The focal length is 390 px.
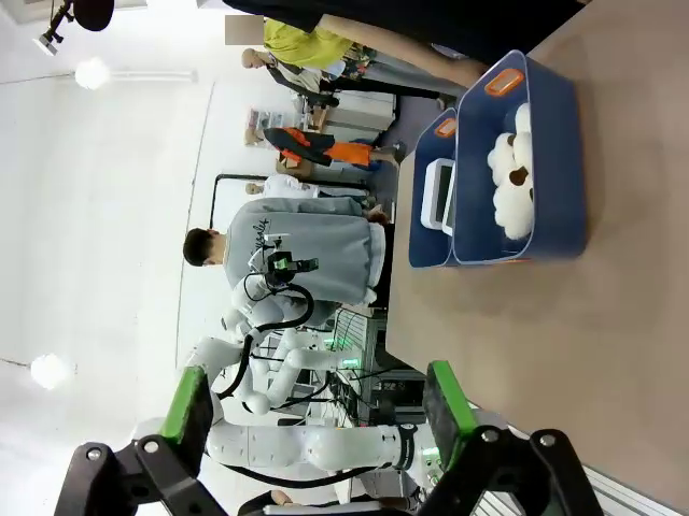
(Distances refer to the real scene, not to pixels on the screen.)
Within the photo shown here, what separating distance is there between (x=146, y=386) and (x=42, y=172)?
2891 millimetres

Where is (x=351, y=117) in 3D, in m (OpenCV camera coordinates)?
(0.058, -1.391, 3.495)

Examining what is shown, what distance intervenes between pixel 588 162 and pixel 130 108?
15.895 ft

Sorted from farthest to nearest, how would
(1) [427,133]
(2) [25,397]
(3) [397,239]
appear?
(2) [25,397], (3) [397,239], (1) [427,133]

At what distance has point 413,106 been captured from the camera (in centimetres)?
321.6

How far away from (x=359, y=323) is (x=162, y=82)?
3.83 m

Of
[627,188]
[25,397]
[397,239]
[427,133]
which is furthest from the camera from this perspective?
[25,397]

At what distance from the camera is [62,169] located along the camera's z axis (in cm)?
367.6

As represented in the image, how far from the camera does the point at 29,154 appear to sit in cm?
352.3

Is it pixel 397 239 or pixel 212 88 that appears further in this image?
pixel 212 88

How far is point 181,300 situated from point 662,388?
14.759ft

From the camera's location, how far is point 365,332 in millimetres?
2206

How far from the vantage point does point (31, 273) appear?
3570 mm

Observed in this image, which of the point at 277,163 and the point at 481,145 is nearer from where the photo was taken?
the point at 481,145

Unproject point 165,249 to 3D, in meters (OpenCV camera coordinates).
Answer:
(-2.030, -0.175, 4.083)

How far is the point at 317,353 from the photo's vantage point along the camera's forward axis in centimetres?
225.0

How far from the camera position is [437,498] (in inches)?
2.99

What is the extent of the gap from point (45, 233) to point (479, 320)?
4.82 m

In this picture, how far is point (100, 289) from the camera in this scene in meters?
3.85

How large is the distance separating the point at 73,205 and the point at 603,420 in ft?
16.12

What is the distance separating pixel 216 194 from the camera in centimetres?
433.2

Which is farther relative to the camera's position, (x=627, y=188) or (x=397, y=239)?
(x=397, y=239)

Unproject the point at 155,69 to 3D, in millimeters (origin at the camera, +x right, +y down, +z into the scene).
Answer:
(-2263, -2342, 3860)
